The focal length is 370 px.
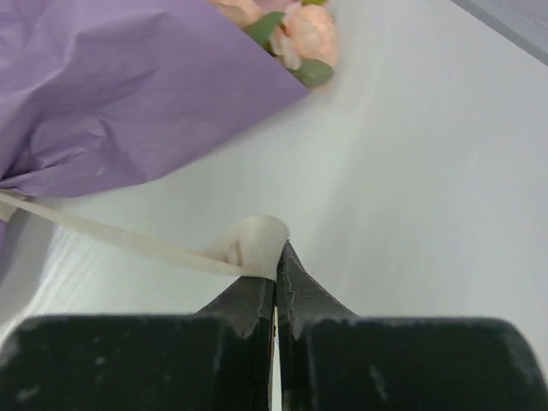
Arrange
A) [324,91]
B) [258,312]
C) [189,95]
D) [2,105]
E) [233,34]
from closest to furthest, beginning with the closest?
[258,312] → [2,105] → [233,34] → [189,95] → [324,91]

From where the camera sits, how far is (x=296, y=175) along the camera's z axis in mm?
305

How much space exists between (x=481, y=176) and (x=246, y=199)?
227mm

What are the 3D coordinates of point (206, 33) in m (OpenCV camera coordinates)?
(-0.037, -0.095, 0.205)

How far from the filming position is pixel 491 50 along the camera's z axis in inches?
14.74

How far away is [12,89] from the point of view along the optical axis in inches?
7.08

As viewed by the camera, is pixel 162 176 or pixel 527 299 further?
pixel 527 299

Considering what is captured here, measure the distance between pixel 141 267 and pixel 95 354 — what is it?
25.0cm

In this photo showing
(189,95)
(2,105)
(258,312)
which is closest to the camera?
(258,312)

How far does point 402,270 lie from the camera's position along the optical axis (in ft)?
1.031

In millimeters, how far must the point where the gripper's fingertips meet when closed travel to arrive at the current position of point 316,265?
155

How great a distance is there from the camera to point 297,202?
30.2 centimetres

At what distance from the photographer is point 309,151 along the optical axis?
1.020 feet

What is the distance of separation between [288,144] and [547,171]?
272 mm

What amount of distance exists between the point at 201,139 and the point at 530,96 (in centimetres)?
34.4

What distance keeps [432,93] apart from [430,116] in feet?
0.079

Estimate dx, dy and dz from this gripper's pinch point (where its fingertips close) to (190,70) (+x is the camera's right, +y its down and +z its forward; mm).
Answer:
(-51, -98, 73)

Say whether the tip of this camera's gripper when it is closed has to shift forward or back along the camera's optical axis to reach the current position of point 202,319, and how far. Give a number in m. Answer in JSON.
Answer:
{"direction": "back", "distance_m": 0.115}

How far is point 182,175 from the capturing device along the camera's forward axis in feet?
0.932

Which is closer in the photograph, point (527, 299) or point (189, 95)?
point (189, 95)

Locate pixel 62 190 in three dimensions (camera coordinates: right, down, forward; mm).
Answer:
(-135, -10, 238)

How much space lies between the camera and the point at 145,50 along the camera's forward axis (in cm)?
20.1

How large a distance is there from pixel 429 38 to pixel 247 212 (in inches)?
9.90

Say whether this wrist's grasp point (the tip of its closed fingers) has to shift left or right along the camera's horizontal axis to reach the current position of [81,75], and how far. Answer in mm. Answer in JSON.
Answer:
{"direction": "left", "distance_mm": 99}

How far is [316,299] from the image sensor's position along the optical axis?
0.087 metres

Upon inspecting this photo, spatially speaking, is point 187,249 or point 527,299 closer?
point 187,249

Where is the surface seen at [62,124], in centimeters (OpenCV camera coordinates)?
(-12.8, -4.9, 22.5)
